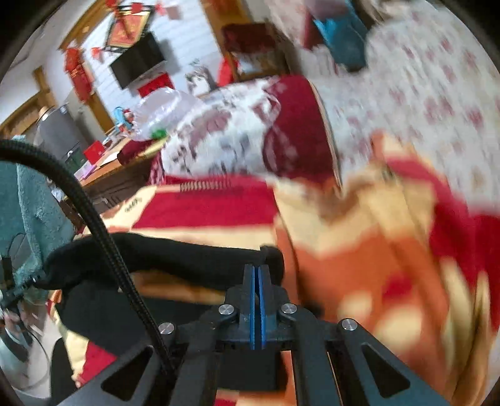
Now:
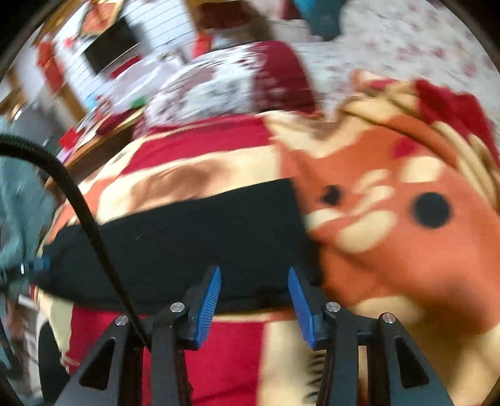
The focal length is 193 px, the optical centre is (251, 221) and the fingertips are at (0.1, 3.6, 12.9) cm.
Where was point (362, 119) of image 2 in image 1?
[370, 216]
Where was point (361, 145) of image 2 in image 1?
[361, 253]
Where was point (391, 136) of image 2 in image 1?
[391, 262]
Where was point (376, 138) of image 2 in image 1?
[377, 253]
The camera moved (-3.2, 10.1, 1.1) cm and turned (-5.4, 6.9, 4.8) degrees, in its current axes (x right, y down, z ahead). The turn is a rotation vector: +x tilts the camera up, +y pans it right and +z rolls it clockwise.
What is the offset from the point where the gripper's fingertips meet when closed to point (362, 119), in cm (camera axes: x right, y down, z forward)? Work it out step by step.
Same point in image 1: (370, 216)
Lens distortion: too large to triangulate
Estimated depth ≈ 19.9 cm
Right of the camera ≈ 14.8 cm
Down from the camera ≈ -13.6 cm
From the fingertips = (right, down, depth) − fingertips = (14.8, -13.6, 19.9) − (0.1, 3.6, 12.9) = (14.7, -17.2, 7.0) cm
Is that point where the fingertips would close? no
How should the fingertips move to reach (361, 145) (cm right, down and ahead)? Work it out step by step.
Same point in image 1: (361, 253)
Lens distortion: too large to triangulate
Estimated depth ≈ 19.3 cm
Right of the camera ≈ 13.3 cm
Down from the camera ≈ -9.3 cm
From the fingertips = (right, down, depth) − fingertips = (13.3, -9.3, 19.3) − (0.1, 3.6, 12.9) = (13.2, -12.9, 6.4) cm
Is that point where the fingertips would close? no
